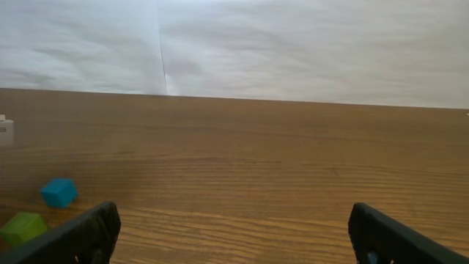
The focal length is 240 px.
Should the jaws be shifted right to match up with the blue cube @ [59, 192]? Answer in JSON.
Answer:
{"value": false}
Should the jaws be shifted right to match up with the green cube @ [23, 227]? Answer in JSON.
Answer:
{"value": false}
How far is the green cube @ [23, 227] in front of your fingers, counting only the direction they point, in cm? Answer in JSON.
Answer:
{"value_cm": 10.2}
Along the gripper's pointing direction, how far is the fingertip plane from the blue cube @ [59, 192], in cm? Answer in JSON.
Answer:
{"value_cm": 15.8}
